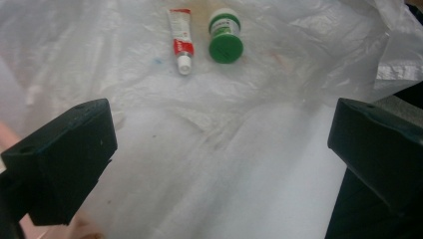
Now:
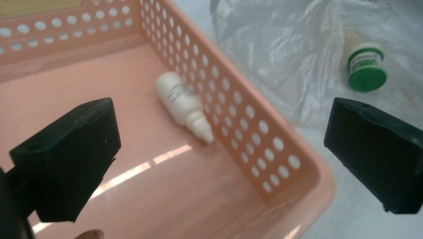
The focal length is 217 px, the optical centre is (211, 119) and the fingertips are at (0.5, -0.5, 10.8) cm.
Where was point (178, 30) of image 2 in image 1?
out of view
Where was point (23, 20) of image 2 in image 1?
out of view
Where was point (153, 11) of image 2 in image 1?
out of view
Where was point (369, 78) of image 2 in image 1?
[227, 47]
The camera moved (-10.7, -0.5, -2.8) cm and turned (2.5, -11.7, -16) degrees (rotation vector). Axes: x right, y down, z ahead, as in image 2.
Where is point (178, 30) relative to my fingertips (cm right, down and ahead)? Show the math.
Match in image 1: out of view, so can't triangulate
Depth ≈ 20.1 cm
Right of the camera = (x - centre x) × depth / focal length = (178 - 211) × 20.1 / 217 = -3.1 cm
Down from the camera = (y - centre y) × depth / focal length = (30 - 119) × 20.1 / 217 = -8.2 cm
Offset = (right, down, depth) - fingertips = (-3.1, -8.2, 20.1) - (0.5, -0.5, 10.8) = (-3.6, -7.7, 9.3) cm
Between the fingers? no
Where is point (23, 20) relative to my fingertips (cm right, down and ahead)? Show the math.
Match in image 1: out of view, so can't triangulate
Depth ≈ 21.4 cm
Right of the camera ≈ -18.7 cm
Down from the camera ≈ -9.9 cm
Offset = (right, down, depth) - fingertips = (-18.7, -9.9, 21.4) - (0.5, -0.5, 10.8) = (-19.2, -9.4, 10.6) cm
Between the fingers? no
